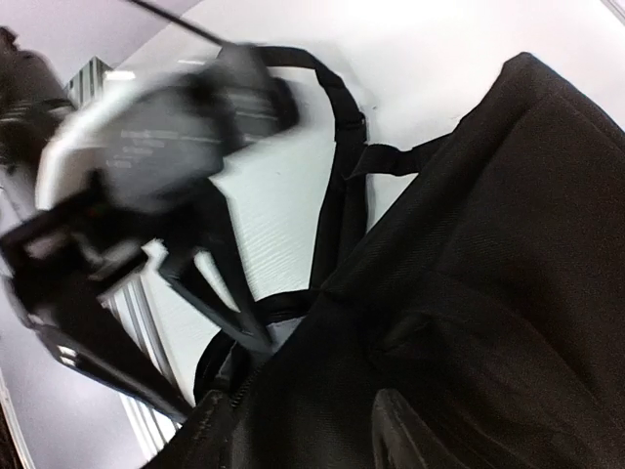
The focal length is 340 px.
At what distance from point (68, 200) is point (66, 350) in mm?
62

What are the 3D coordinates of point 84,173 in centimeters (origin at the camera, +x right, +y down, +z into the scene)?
(-8.3, -2.3, 10.6)

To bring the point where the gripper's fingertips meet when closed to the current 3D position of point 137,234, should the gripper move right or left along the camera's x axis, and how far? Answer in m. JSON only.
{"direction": "left", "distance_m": 0.073}

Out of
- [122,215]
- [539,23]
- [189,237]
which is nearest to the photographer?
[122,215]

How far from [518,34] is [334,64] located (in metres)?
0.221

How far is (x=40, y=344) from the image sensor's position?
1.410ft

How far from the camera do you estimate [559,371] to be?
136mm

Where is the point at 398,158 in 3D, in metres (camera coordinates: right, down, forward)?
(0.088, -0.072, 0.305)

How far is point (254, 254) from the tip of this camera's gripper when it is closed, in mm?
251

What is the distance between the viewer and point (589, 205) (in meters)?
0.147

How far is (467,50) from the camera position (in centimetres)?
29.9

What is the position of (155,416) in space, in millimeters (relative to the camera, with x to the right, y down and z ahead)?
(-178, 216, 334)

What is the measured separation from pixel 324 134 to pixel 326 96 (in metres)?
0.046

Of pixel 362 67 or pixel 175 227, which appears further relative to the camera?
pixel 362 67

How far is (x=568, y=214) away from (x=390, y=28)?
0.962 ft

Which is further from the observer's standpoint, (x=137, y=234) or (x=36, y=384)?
(x=36, y=384)

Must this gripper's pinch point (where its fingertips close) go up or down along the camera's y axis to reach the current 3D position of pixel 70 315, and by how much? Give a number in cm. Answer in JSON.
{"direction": "up", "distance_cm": 2.5}

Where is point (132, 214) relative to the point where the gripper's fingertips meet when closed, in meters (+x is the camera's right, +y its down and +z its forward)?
(-0.071, -0.059, 0.028)

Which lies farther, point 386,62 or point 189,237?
point 386,62

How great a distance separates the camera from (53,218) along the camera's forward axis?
97mm

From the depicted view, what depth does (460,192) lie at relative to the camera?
0.175m

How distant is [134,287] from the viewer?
1.227 feet

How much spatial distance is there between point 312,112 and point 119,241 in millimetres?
271

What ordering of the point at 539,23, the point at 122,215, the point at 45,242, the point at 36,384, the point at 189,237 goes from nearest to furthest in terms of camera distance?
the point at 45,242 → the point at 122,215 → the point at 189,237 → the point at 539,23 → the point at 36,384

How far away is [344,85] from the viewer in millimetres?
334

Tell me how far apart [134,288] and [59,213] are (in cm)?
30.8

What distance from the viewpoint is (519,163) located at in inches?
6.54
